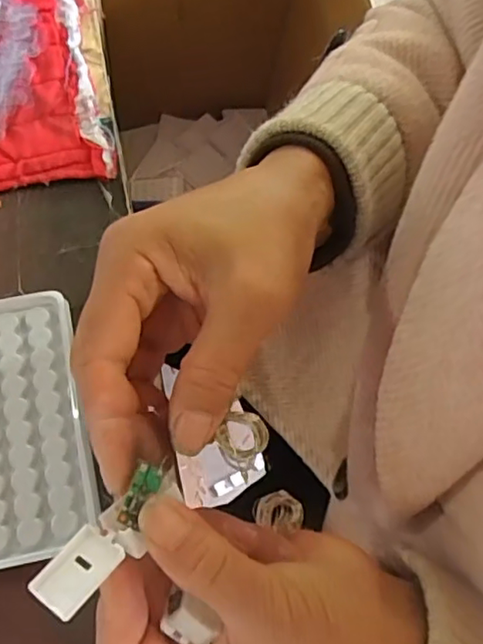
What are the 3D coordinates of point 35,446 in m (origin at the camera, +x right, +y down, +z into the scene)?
(-0.103, 0.061, 0.291)

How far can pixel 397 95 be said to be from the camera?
287 millimetres

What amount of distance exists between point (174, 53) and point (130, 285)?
91.4 centimetres

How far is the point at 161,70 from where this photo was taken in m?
1.030

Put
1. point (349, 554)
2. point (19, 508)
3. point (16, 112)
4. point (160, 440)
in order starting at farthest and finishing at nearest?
point (16, 112) > point (19, 508) > point (349, 554) > point (160, 440)

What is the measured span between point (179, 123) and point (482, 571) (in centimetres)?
104.3

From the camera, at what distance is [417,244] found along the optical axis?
24.6 cm

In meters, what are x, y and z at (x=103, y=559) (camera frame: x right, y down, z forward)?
(-0.046, 0.077, 0.195)

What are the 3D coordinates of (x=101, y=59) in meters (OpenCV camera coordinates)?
(-0.095, -0.177, 0.387)

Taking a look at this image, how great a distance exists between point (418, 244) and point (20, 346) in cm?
19.8

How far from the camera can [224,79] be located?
1077 millimetres

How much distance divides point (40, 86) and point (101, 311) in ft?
0.776

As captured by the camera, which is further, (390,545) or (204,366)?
(390,545)

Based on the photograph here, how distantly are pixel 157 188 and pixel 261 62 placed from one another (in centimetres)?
29.3

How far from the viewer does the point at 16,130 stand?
35.6cm

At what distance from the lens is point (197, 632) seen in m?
0.215

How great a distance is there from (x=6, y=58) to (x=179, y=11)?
62.6cm

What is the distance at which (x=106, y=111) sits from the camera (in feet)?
1.231

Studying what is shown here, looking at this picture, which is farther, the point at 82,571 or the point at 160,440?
the point at 160,440

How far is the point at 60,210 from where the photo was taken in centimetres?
35.1

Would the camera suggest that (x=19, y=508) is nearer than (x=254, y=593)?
No

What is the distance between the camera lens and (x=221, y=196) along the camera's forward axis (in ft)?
0.728

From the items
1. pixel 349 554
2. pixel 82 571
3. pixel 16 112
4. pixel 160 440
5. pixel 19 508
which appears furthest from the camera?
pixel 16 112
